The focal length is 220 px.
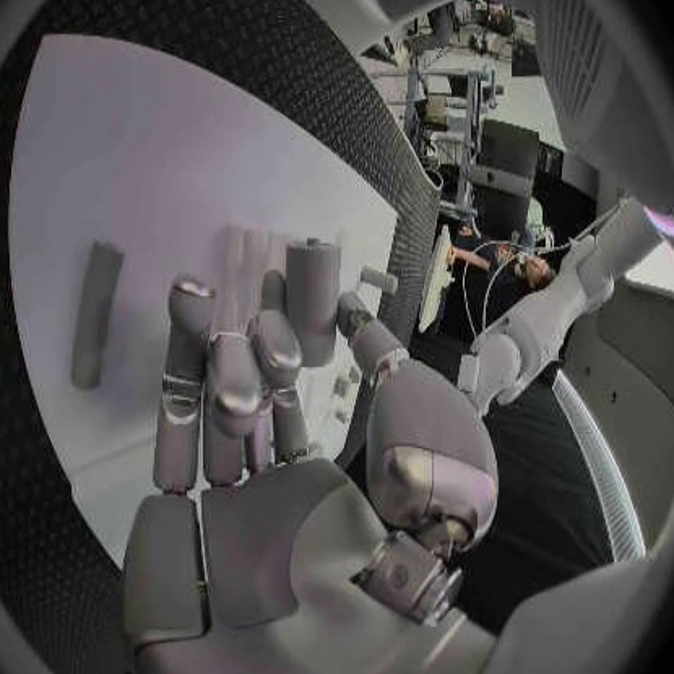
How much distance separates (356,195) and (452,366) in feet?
7.570

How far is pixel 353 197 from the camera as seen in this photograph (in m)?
0.205

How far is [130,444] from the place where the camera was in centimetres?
8.6

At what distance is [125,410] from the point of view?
0.266 ft

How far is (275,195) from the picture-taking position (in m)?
0.129

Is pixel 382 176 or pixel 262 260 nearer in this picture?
pixel 262 260

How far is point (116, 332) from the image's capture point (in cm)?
7.0

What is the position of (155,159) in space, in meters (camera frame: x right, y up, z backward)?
(-0.081, 0.066, -0.064)

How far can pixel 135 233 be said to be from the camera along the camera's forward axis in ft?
0.220

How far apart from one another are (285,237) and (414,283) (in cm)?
48.1

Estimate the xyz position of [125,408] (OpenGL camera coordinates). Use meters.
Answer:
(-0.115, -0.033, -0.081)

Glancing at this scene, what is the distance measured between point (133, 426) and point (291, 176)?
167 mm

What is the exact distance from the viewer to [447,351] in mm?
2449

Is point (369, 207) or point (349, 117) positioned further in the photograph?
point (369, 207)

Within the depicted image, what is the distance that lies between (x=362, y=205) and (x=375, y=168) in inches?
2.05

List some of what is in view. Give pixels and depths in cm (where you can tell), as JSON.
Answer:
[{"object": "board", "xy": [138, 158], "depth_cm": 5.7}, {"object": "dark narrow bar", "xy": [95, 312]}]

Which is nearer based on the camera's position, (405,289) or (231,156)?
(231,156)

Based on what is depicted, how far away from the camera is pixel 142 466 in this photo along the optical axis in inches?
3.72
